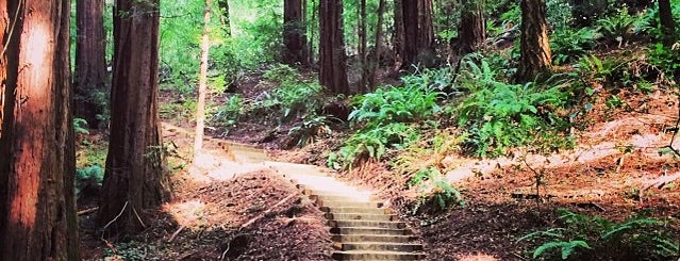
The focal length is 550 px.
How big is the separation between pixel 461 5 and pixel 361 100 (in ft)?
10.6

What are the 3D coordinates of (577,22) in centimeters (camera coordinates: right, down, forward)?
(519, -235, 1198)

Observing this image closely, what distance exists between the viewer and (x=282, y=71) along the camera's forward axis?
17.8 m

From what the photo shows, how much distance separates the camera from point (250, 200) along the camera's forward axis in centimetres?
945

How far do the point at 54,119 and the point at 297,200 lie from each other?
13.4 ft

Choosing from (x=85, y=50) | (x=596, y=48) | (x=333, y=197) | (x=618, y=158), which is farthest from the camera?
(x=85, y=50)

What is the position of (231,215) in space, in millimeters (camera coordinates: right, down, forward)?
(-1802, 1413, 9094)

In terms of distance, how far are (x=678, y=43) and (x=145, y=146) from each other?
27.4 ft

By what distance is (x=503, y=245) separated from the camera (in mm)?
6215

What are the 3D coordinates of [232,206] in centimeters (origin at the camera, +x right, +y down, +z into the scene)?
(-186, 131, 948)

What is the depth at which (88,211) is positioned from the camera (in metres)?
9.34

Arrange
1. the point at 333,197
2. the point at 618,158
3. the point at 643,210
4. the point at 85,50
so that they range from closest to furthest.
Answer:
the point at 643,210, the point at 618,158, the point at 333,197, the point at 85,50

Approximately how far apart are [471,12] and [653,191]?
291 inches

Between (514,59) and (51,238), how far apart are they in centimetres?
944

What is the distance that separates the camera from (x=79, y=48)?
1419cm

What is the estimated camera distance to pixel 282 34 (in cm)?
2056

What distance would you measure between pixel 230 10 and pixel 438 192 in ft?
73.4

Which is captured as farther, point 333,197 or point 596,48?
point 596,48

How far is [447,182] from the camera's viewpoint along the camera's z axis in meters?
7.93

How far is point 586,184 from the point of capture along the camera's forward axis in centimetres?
691

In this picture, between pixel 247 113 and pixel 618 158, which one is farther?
pixel 247 113

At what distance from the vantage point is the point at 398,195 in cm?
849

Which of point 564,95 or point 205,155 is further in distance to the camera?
point 205,155
